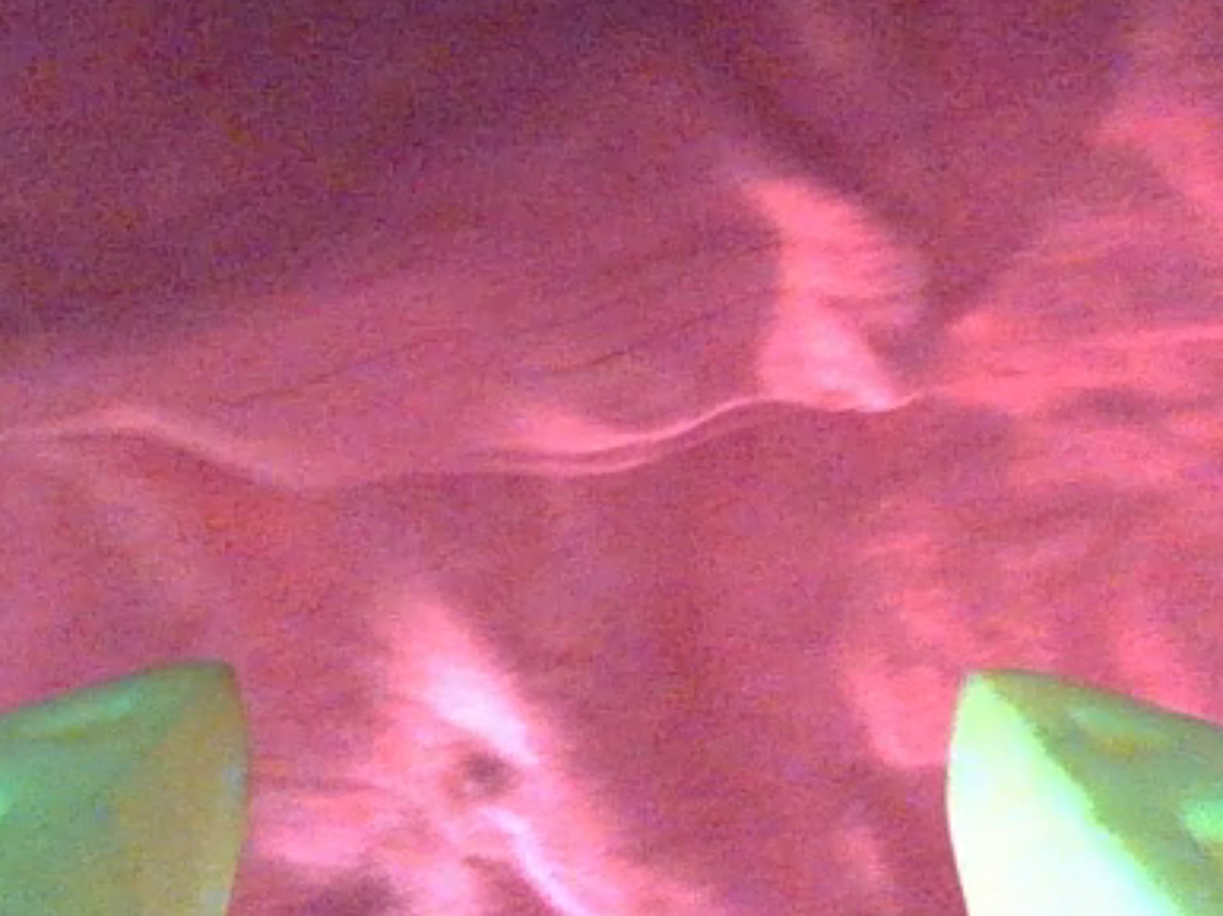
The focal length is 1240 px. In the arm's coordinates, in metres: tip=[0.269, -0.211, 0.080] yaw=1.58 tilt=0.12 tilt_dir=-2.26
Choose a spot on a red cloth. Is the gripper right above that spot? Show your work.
Red cloth: at (616, 156)
Where the gripper would land: (648, 340)
Gap right in the image ≈ -0.004 m
Gap up in the image ≈ 0.024 m
Image right, in the arm's axes = (cos(yaw), sin(yaw)) = (cos(1.58), sin(1.58)) = (-0.009, 1.000)
Image up, in the arm's axes = (-sin(yaw), cos(yaw)) = (-1.000, -0.009)
Move = gap right · image right + gap up · image up = -0.004 · (-0.009, 1.000) + 0.024 · (-1.000, -0.009) = (-0.024, -0.004) m
Target = tip + move = (0.269, -0.211) + (-0.024, -0.004) = (0.245, -0.215) m
Distance to move = √((-0.024)² + (-0.004)²) = 0.024 m
Lined up (within 0.02 m)? 0.024 ≥ 0.02, so no
